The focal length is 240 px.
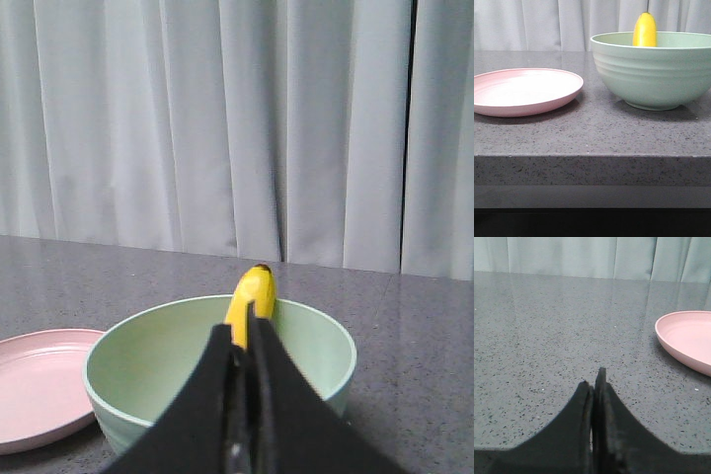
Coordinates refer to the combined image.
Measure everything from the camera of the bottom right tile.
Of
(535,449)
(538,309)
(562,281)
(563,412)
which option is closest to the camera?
(535,449)

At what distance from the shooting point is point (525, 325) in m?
0.390

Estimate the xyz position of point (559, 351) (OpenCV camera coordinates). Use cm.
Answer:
(-4.3, -0.5, 31.7)

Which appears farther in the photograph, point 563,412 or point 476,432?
point 476,432

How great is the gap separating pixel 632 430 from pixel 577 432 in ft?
0.055

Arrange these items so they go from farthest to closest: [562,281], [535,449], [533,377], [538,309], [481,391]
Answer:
[562,281] → [538,309] → [533,377] → [481,391] → [535,449]

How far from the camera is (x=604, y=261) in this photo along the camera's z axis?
0.727 meters

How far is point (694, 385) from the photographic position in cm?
26.0

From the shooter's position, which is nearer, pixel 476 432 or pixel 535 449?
pixel 535 449

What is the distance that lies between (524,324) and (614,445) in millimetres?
355

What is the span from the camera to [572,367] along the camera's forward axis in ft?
0.925

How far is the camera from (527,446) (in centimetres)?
6.5

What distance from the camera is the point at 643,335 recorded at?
0.370 metres

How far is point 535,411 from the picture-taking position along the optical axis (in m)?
0.219

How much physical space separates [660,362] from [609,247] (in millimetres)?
523

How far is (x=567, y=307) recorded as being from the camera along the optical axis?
478 millimetres

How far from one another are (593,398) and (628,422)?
0.036 m

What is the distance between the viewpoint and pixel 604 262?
727 mm

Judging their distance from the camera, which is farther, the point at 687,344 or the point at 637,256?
the point at 637,256

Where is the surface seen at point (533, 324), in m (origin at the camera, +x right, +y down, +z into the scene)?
(-0.096, -0.050, 0.394)

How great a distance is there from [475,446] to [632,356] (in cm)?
19.7

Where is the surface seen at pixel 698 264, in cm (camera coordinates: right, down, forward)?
(32.6, -28.1, 73.3)

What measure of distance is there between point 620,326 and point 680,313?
0.099m
